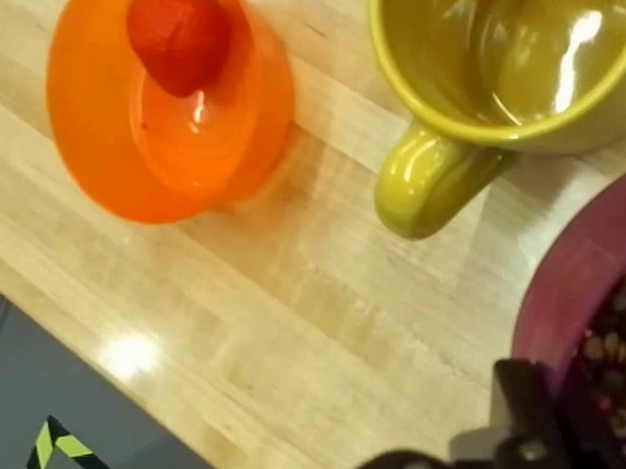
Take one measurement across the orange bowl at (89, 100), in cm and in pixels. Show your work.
Real size ≈ 11.8 cm
Edges: (50, 116), (283, 46)
Size in the image = √((283 - 50)² + (116 - 46)²) = 243 px
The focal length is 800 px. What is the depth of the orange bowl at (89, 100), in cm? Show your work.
Depth = focal length · real size / size in the image = 800 · 11.8 / 243 = 38.8 cm
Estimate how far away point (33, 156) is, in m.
0.451
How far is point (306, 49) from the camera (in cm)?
37.3
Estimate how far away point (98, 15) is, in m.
0.374
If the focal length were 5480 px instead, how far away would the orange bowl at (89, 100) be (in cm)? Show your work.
Depth = focal length · real size / size in the image = 5480 · 11.8 / 243 = 266.1 cm
